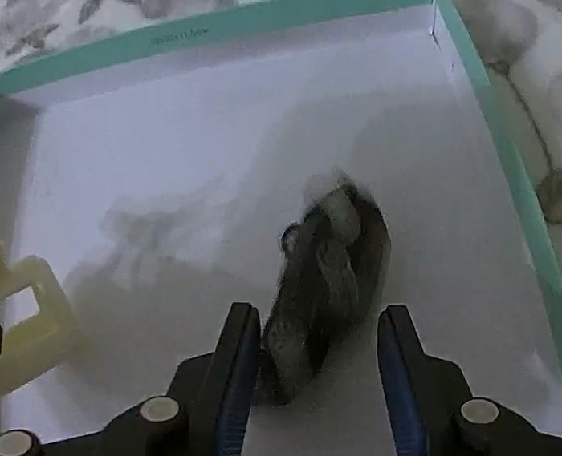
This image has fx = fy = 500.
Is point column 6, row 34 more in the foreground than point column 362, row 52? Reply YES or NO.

NO

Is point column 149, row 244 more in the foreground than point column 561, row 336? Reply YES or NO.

NO

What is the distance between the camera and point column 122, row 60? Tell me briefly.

Maybe 21 cm.

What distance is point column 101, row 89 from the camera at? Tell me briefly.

22 cm or so.

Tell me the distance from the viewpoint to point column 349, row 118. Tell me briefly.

Estimated at 19 cm.

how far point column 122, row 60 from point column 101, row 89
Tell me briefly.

Around 2 cm, point to point.

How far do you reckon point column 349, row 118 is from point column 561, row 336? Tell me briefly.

Around 12 cm.

